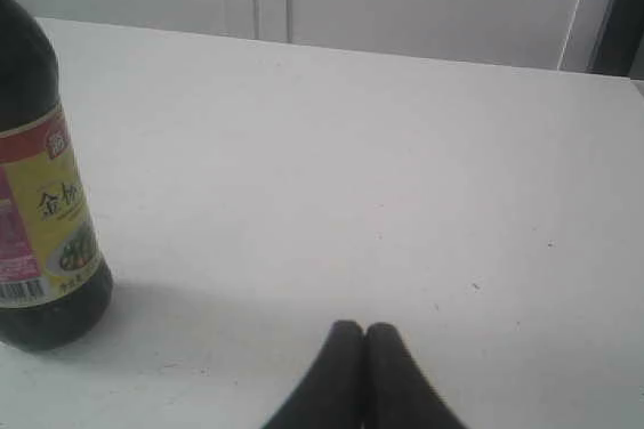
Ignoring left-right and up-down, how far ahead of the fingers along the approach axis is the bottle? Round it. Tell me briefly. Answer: The bottle: 0.16 metres.
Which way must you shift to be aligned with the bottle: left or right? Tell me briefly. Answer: It's left for the bottle.
